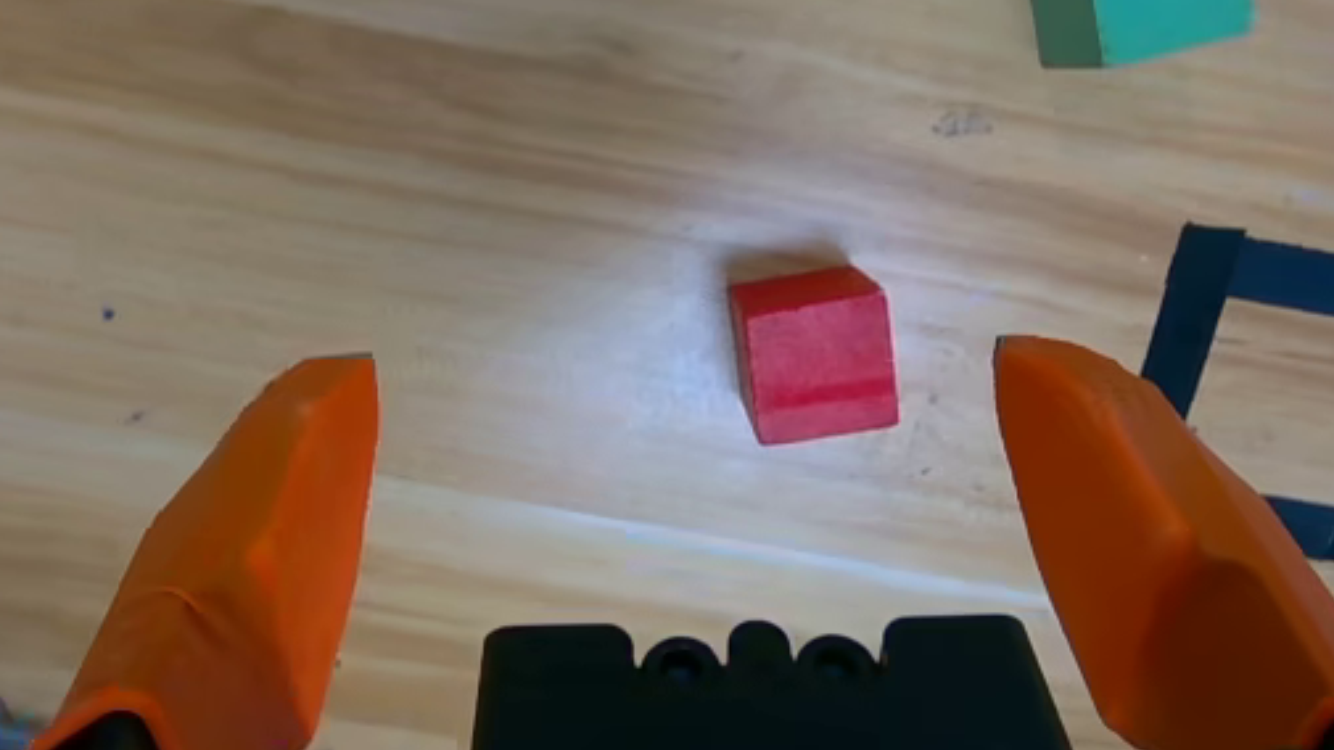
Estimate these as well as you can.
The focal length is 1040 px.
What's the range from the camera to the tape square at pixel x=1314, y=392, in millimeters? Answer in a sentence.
In camera coordinates, the tape square at pixel x=1314, y=392 has a depth of 335 mm.
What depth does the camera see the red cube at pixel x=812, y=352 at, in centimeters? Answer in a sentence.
The range from the camera to the red cube at pixel x=812, y=352 is 28.7 cm.
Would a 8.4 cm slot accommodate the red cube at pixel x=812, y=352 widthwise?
yes
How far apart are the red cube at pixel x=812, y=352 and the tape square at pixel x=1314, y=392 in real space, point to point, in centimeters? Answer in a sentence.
Measured point to point, the red cube at pixel x=812, y=352 and the tape square at pixel x=1314, y=392 are 18.0 cm apart.
